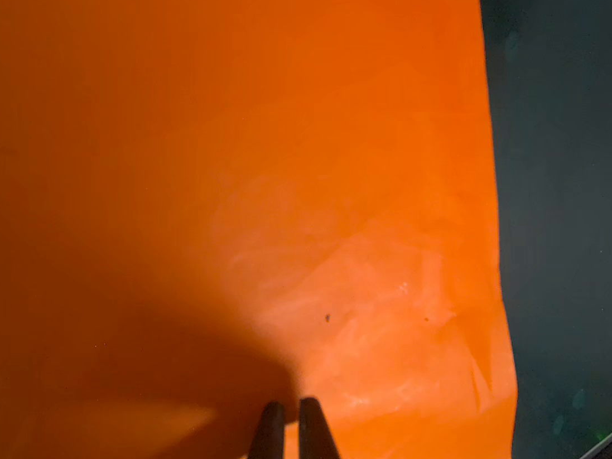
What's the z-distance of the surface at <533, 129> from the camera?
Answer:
0.219 meters.
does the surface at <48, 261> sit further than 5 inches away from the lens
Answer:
No.
